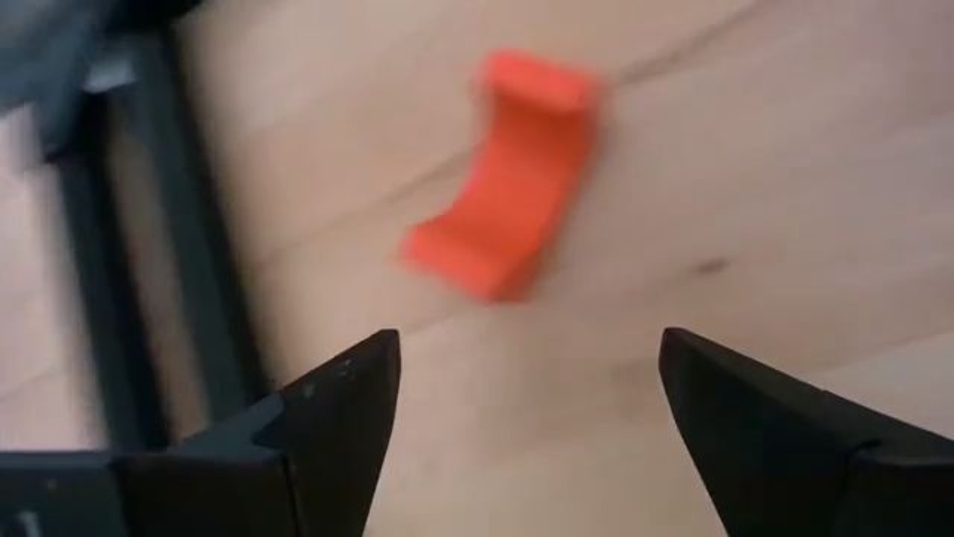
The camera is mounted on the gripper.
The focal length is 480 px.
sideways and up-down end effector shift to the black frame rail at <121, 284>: 12 centimetres left, 0 centimetres up
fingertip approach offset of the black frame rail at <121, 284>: 4 centimetres
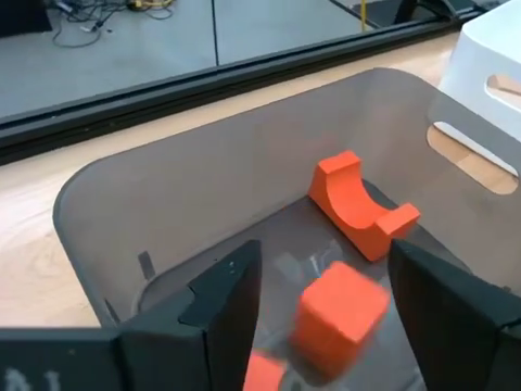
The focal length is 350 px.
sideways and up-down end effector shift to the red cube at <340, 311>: 1 centimetre right, 4 centimetres down
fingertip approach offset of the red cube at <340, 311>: 3 centimetres
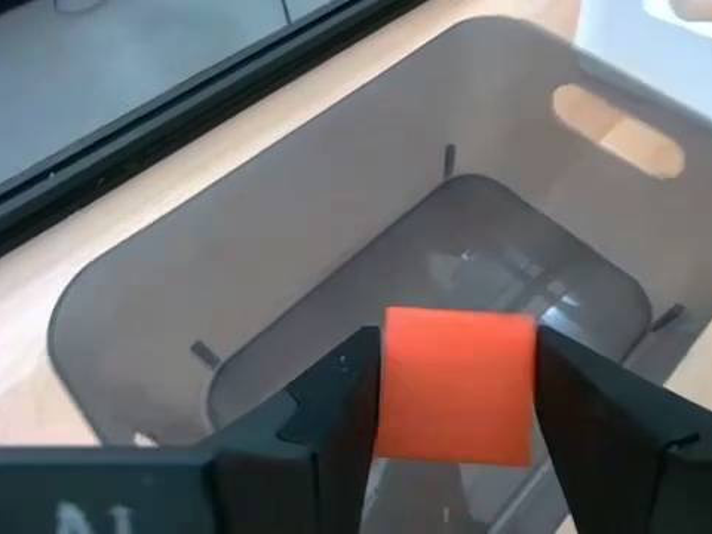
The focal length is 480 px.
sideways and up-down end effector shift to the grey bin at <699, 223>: 10 centimetres right, 1 centimetre up
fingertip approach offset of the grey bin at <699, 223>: 7 centimetres
